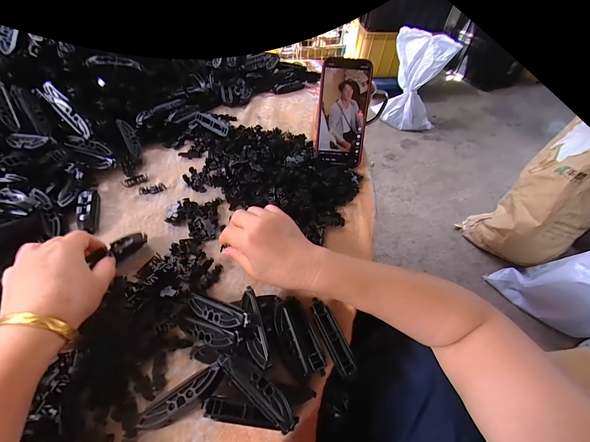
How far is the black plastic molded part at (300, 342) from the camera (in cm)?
27.6
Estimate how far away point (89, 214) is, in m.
0.351
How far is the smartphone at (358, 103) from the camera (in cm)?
43.3
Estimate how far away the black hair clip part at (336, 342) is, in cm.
28.8
